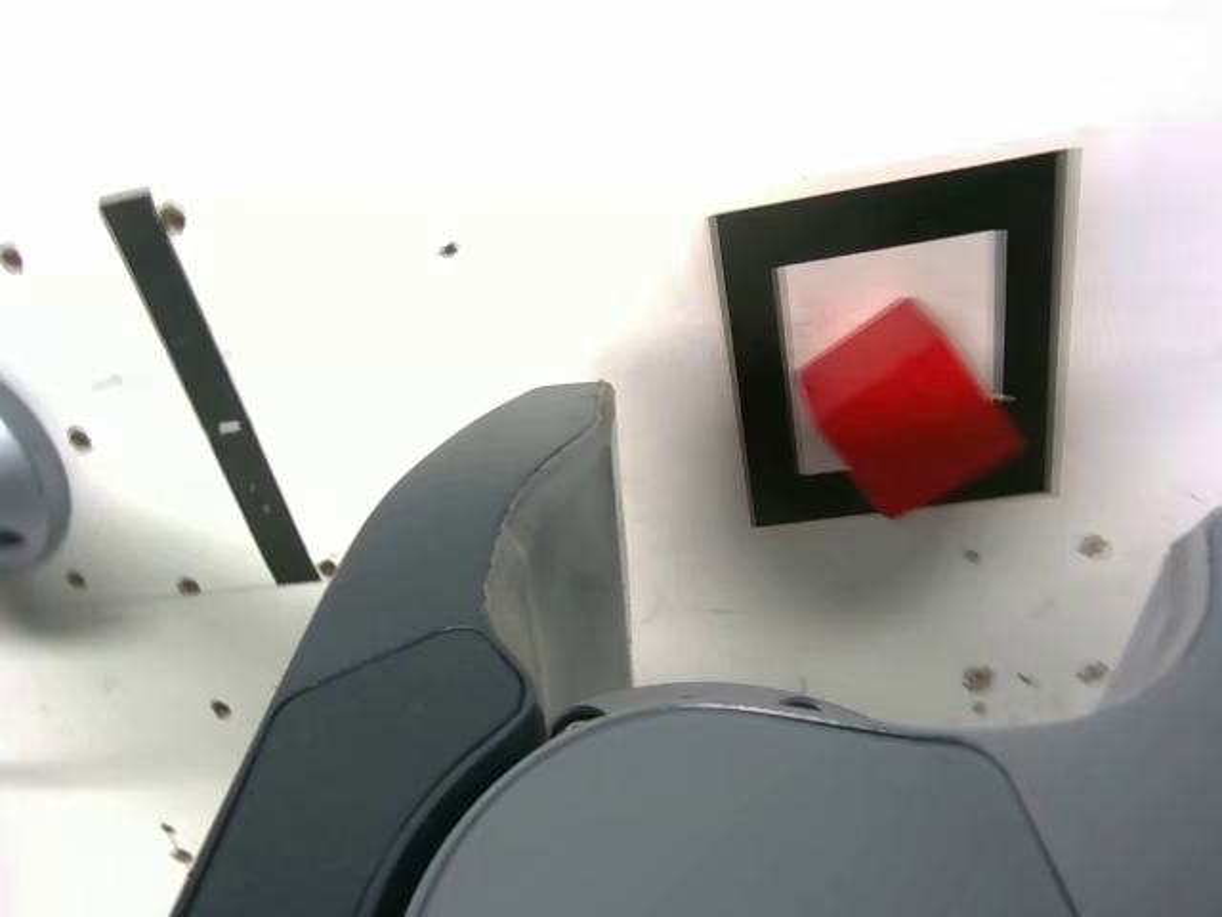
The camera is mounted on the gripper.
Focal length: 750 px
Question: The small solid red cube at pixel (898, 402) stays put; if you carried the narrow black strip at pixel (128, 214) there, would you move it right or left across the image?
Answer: Right

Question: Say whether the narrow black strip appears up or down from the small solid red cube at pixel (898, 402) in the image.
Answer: Up

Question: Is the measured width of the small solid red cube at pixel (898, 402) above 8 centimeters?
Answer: No

